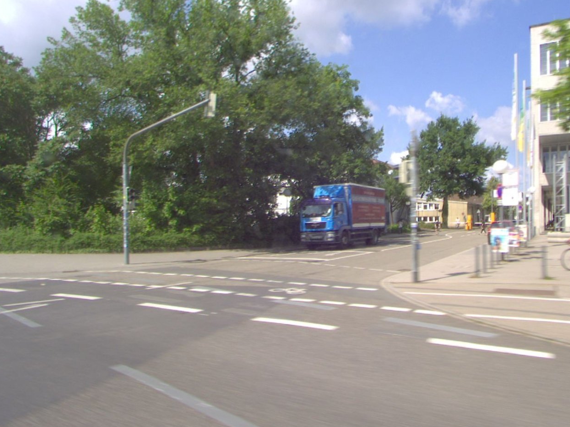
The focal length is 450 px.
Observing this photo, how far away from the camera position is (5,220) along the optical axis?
27.4 metres

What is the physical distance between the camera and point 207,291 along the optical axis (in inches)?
417

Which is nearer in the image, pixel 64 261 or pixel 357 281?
pixel 357 281

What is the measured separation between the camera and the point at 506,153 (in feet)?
240

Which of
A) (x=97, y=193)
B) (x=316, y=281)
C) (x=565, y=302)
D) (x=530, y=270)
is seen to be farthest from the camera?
(x=97, y=193)

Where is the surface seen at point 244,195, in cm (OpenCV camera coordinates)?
(-238, -103, 2764)

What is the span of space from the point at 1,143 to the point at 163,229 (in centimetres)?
1084

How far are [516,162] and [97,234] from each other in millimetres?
22459

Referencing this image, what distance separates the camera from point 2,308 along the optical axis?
868 centimetres

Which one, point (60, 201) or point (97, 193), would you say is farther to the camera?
point (97, 193)

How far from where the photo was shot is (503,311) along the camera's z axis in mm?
7787

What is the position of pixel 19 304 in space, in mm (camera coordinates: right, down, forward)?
(-5092, 1697, 9219)

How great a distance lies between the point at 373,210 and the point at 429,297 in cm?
2116

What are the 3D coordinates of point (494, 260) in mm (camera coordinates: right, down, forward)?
(8402, 1818, 17344)

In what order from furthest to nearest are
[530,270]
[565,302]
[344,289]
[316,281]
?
1. [530,270]
2. [316,281]
3. [344,289]
4. [565,302]

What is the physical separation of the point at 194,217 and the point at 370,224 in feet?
37.3

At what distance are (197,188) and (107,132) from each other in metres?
7.73

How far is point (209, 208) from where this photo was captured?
93.1ft

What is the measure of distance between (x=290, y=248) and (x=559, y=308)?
21044 mm

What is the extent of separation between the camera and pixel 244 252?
25072mm

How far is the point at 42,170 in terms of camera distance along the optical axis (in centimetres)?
2692

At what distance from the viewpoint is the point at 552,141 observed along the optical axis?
45.0 meters
